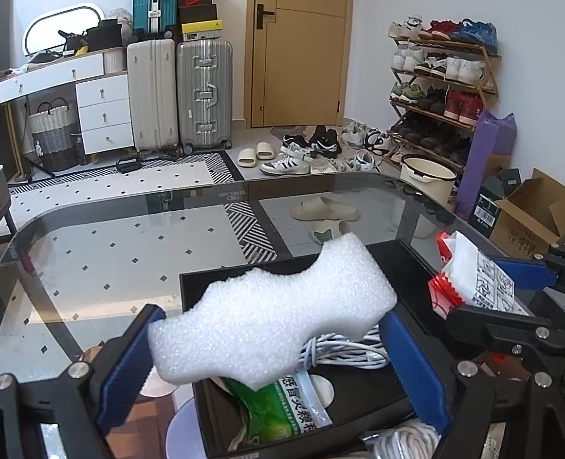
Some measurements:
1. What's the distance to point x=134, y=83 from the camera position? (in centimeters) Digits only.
147.2
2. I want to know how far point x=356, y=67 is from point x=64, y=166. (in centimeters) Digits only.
242.7
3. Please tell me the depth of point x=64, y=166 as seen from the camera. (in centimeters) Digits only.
158.1
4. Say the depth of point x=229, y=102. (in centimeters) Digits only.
176.1
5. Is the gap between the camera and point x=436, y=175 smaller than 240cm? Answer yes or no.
Yes
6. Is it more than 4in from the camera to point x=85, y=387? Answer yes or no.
No
